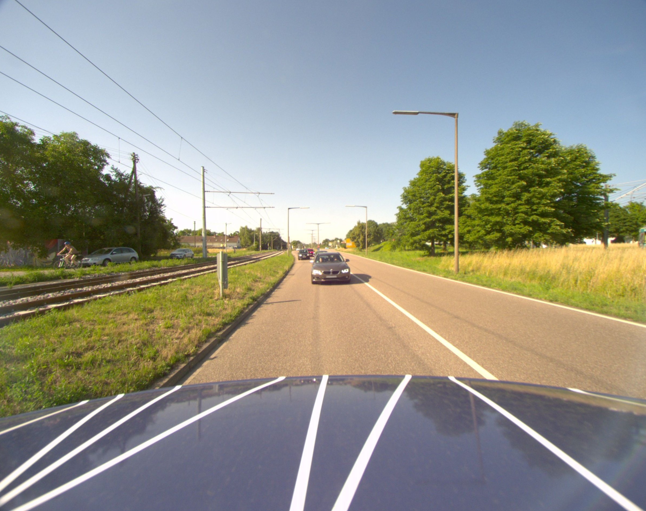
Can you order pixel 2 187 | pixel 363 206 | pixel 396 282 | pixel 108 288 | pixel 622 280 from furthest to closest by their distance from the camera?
1. pixel 363 206
2. pixel 2 187
3. pixel 396 282
4. pixel 108 288
5. pixel 622 280

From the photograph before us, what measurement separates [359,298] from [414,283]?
4106 millimetres

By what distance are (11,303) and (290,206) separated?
117ft

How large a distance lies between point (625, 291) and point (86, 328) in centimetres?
1220

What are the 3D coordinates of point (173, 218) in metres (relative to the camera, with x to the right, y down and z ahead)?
(-33.56, -8.34, 55.28)

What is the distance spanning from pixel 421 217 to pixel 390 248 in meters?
36.5

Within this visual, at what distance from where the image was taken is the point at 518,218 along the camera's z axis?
1754 centimetres

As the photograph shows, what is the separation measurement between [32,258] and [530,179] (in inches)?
1630

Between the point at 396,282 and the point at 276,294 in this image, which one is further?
the point at 396,282

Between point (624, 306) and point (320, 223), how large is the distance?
223ft

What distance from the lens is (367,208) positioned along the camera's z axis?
4287 centimetres

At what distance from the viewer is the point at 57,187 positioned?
22.1 meters

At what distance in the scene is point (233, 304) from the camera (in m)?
6.98

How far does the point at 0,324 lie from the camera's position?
5.30 metres

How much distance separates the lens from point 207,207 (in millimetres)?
26537

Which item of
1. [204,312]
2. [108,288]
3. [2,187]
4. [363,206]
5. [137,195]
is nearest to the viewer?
[204,312]

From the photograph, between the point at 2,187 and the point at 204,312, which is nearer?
the point at 204,312

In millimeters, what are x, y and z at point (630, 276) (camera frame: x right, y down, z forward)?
(9571, 647, 7500)

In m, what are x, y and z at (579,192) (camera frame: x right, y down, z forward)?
(21.31, -5.19, 19.99)

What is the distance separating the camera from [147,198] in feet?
93.3

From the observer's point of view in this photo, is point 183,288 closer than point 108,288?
Yes

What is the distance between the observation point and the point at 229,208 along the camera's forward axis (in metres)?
26.9

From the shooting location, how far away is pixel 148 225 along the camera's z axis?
29.1m
